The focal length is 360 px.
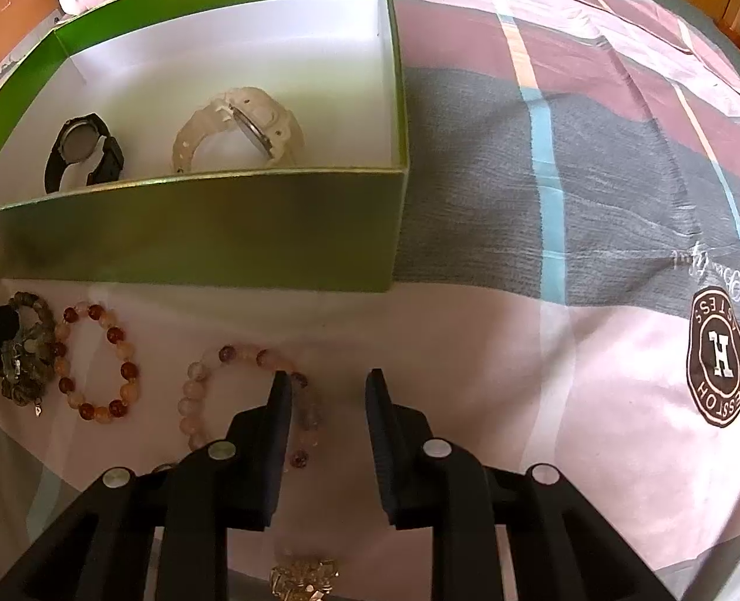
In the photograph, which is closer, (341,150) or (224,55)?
(341,150)

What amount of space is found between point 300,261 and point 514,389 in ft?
0.311

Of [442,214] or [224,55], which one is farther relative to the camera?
[224,55]

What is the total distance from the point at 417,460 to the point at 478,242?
0.103 m

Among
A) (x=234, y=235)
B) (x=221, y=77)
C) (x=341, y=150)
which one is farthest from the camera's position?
(x=221, y=77)

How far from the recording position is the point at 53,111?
0.590ft

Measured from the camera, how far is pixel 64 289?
0.467ft

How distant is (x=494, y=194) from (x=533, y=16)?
0.258m

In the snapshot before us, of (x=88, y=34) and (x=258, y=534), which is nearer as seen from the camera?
(x=258, y=534)

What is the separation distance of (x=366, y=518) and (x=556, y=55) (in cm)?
33.2

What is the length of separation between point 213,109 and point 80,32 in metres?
0.200

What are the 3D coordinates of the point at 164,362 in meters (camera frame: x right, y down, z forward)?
(-0.086, 0.027, 0.133)

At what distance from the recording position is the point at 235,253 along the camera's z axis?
0.115 metres

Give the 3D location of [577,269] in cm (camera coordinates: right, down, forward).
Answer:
(9.8, -1.3, 15.0)

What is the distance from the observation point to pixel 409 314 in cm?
14.1

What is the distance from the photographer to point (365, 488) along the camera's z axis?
0.392 ft

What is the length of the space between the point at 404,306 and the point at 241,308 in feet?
0.217

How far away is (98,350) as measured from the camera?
13.3 cm

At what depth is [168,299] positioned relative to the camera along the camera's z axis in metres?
0.142

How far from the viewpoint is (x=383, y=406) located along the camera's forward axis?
0.325 feet

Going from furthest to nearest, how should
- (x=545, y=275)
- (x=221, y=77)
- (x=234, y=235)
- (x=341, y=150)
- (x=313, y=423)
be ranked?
1. (x=221, y=77)
2. (x=341, y=150)
3. (x=545, y=275)
4. (x=313, y=423)
5. (x=234, y=235)

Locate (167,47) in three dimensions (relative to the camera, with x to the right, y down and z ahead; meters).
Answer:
(-0.153, -0.200, 0.199)

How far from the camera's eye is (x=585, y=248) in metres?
0.154
